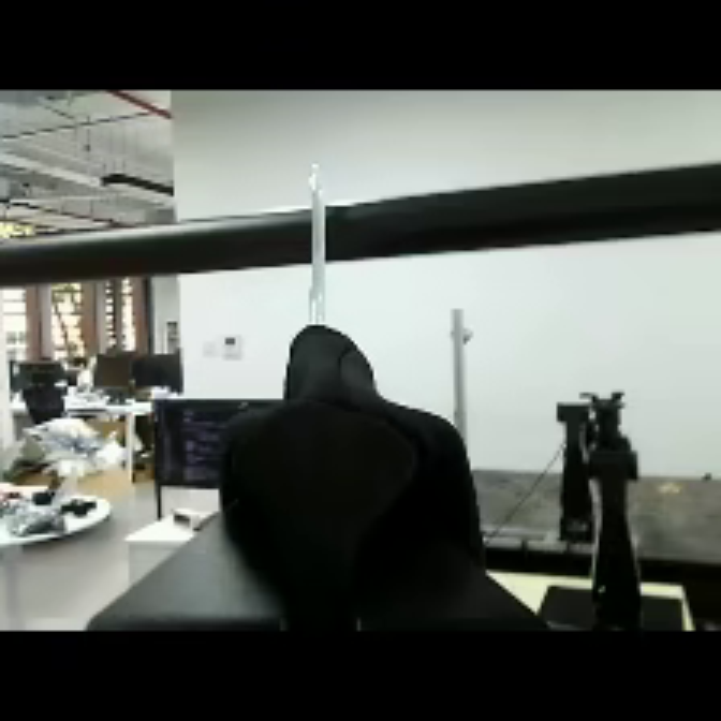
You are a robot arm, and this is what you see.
Query: nearer the camera? the spot at <661, 449> or the spot at <191, 178>
(a) the spot at <661, 449> (b) the spot at <191, 178>
Result: a
Query: Quick sanity check: the spot at <503, 445> more than 200 centimeters out from the camera?
(a) Yes (b) No
Result: a
Query: In this picture, how far from the camera is the spot at <545, 413>?
(a) 146 centimeters (b) 669 centimeters (c) 1431 centimeters (d) 312 centimeters
Result: d
Query: From the spot at <700, 432>, how far is the spot at <191, 178>?
(a) 151 centimeters (b) 262 centimeters
Result: b
Query: Find out if the spot at <700, 432> is farther than 500 centimeters from the camera
(a) Yes (b) No
Result: b
Query: Camera distance of the spot at <439, 378>?
(a) 326 centimeters (b) 163 centimeters (c) 653 centimeters (d) 1308 centimeters
Result: a
